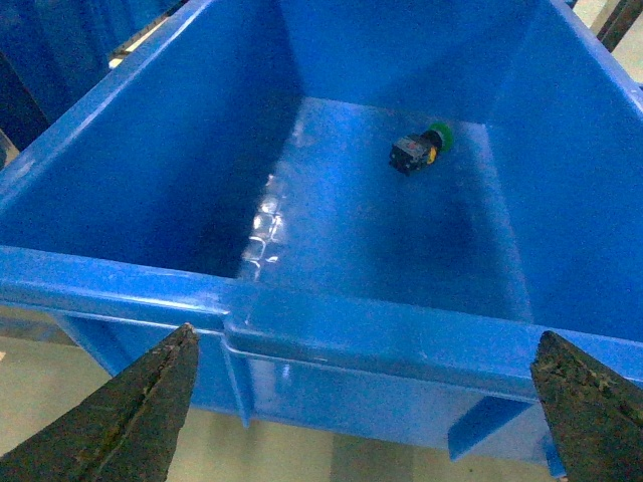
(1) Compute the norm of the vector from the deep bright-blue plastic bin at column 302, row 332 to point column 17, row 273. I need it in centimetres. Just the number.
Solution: 10.3
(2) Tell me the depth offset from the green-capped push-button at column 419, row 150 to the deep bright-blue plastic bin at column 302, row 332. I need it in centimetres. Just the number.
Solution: -31.9
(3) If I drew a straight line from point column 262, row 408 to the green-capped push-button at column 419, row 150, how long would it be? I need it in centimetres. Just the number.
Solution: 32.8
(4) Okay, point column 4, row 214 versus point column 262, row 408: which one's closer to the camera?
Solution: point column 4, row 214
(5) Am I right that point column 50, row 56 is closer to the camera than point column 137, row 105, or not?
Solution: No.
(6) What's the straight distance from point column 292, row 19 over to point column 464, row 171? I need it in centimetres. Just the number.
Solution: 28.2
